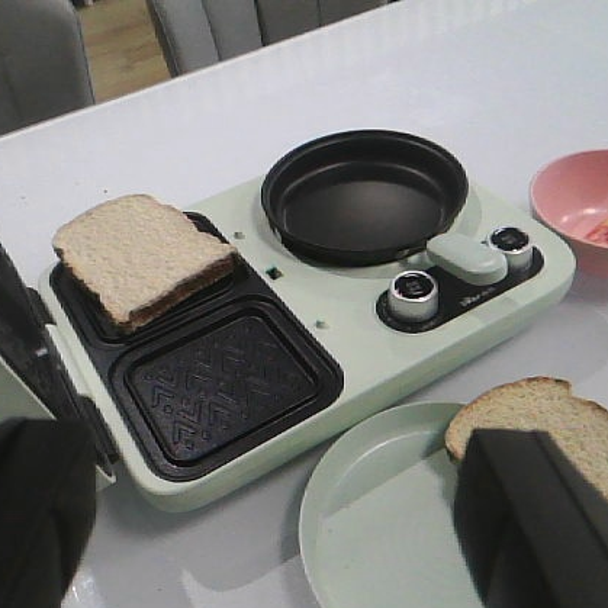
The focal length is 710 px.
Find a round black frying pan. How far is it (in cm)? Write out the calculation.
Position in the image: (354, 196)
Edge pixels: (261, 198), (465, 198)
Apparent size = 465 - 261 = 204 px
Physical size ≈ 16.3 cm
Distance from the camera = focal length × physical size / apparent size = 710 × 16.3 / 204 = 56.7 cm
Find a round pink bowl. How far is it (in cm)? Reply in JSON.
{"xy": [589, 187], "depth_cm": 61.8}
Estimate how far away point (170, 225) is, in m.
0.571
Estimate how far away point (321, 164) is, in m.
0.635
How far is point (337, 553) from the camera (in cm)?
43.4
